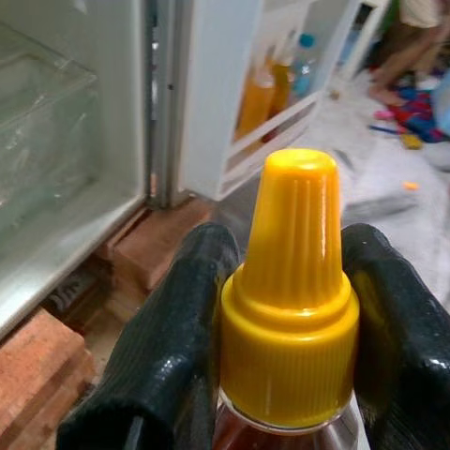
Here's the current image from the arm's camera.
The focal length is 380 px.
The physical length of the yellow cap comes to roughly 0.053 meters.
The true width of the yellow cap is 0.025 meters.
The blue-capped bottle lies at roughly 0.724 meters from the camera.
